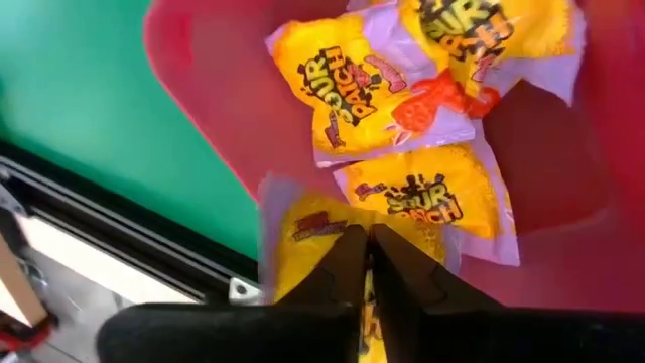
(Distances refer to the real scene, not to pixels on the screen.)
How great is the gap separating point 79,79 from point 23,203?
0.565ft

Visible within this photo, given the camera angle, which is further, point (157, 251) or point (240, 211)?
point (157, 251)

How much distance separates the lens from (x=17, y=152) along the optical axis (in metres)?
0.315

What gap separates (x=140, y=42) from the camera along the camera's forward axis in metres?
0.203

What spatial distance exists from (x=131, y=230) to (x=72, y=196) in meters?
0.066

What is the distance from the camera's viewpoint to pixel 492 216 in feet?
0.482

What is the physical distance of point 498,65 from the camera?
114mm

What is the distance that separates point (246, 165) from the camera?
0.440 ft

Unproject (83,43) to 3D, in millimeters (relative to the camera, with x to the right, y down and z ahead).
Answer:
(-166, -96, 221)

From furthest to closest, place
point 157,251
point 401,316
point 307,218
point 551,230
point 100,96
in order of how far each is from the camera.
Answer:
point 157,251 → point 100,96 → point 551,230 → point 307,218 → point 401,316

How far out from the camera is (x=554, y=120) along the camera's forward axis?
14.4 centimetres

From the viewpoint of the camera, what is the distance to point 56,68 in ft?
0.796

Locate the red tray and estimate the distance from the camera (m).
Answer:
(232,120), 0.133 m

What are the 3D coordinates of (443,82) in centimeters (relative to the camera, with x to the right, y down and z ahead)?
(4.5, -3.8, 12.2)

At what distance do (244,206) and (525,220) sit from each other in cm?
18.4

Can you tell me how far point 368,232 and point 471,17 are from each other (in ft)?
0.242

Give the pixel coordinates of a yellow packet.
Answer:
(299, 256)

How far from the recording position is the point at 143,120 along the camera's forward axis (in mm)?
238
